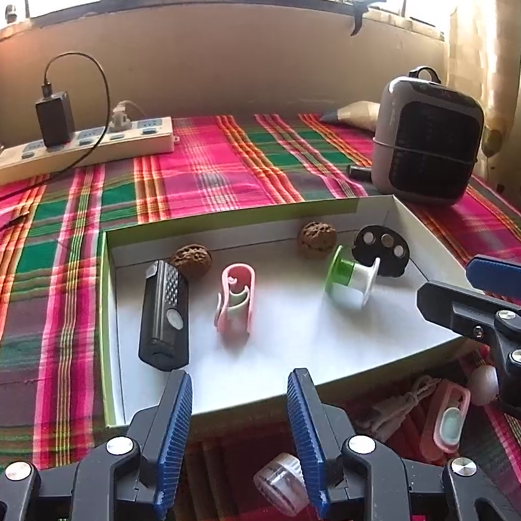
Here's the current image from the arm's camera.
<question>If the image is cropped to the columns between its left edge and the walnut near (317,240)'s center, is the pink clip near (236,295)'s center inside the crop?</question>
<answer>yes</answer>
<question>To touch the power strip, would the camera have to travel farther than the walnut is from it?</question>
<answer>yes</answer>
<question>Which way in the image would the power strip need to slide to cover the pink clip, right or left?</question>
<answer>right</answer>
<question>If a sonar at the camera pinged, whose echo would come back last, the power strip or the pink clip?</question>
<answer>the power strip</answer>
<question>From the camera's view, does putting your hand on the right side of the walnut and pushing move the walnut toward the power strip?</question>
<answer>yes</answer>
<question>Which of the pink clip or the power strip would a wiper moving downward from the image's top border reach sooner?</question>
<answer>the power strip</answer>
